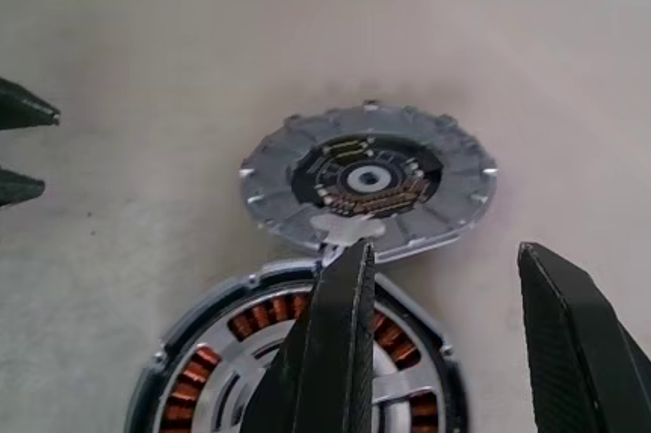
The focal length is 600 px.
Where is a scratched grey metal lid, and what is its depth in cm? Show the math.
Location: (393, 175)
Endpoints: (244, 164), (491, 196)
Apparent size = sqrt((491 - 244)^2 + (196 - 164)^2) = 249 px
Physical size: about 8.9 cm
Depth = focal length * physical size / apparent size = 600 * 8.9 / 249 = 21.4 cm
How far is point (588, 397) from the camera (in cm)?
6.7
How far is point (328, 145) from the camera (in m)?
0.232
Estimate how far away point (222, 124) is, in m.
0.251
